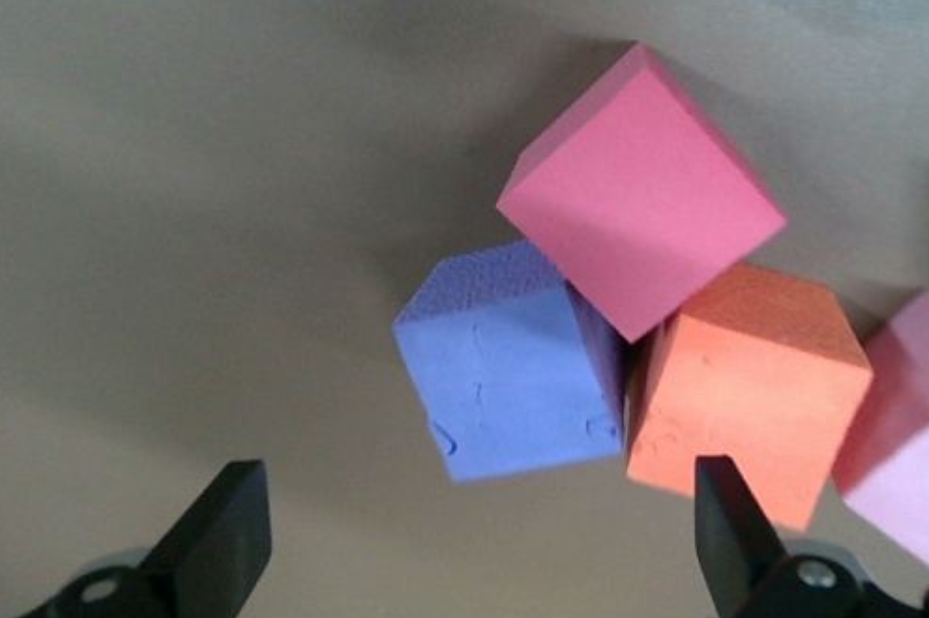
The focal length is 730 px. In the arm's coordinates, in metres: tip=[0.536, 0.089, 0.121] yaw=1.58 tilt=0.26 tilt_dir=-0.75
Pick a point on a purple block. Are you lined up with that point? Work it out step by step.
Purple block: at (512, 360)
Where the gripper would land: (528, 343)
Offset right in the image ≈ -0.005 m
Offset up in the image ≈ -0.007 m
Image right, in the arm's axes = (cos(yaw), sin(yaw)) = (cos(1.58), sin(1.58)) = (-0.009, 1.000)
Image up, in the arm's axes = (-sin(yaw), cos(yaw)) = (-1.000, -0.009)
Move = offset right × image right + offset up × image up = -0.005 × (-0.009, 1.000) + (-0.007) × (-1.000, -0.009) = (0.007, -0.005) m
Goal = tip + move = (0.536, 0.089) + (0.007, -0.005) = (0.543, 0.084) m
Length of the move = √(0.007² + (-0.005)²) = 0.009 m
Lined up (within 0.02 m)? 0.009 < 0.02, so yes
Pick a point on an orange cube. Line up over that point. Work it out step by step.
Orange cube: at (753, 375)
Where the gripper would land: (528, 343)
Offset right in the image ≈ 0.067 m
Offset up in the image ≈ -0.007 m
Image right, in the arm's axes = (cos(yaw), sin(yaw)) = (cos(1.58), sin(1.58)) = (-0.009, 1.000)
Image up, in the arm's axes = (-sin(yaw), cos(yaw)) = (-1.000, -0.009)
Move = offset right × image right + offset up × image up = 0.067 × (-0.009, 1.000) + (-0.007) × (-1.000, -0.009) = (0.006, 0.067) m
Goal = tip + move = (0.536, 0.089) + (0.006, 0.067) = (0.542, 0.156) m
Length of the move = √(0.006² + 0.067²) = 0.067 m
Lined up to begin with (within 0.02 m)? 0.067 ≥ 0.02, so no
